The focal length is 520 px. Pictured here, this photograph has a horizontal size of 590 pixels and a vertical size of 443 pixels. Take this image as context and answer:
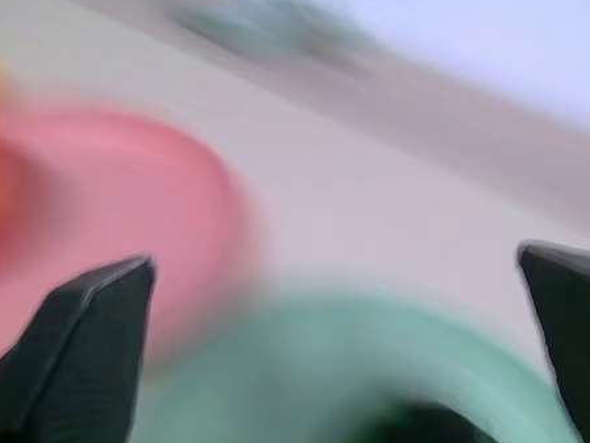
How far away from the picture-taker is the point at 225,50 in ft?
1.72

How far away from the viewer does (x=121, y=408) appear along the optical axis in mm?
79

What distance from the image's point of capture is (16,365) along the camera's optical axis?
0.06m

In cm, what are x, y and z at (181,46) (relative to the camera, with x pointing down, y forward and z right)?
(-17.3, 51.9, -11.3)

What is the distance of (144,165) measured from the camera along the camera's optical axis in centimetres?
32.8

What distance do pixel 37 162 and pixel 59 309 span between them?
0.28 m

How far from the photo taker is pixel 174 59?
1.609ft

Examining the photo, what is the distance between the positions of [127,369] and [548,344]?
0.07 meters

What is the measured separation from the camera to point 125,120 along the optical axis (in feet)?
1.16

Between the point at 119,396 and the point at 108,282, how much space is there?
1.7 centimetres

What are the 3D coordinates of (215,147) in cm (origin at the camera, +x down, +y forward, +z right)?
(-5.5, 38.5, -5.9)

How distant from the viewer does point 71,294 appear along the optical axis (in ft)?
0.24

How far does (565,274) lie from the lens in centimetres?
8.5

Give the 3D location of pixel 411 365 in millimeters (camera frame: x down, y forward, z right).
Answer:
(70, 252, 57)

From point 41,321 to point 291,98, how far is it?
17.03 inches

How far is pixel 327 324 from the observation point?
9.90 inches
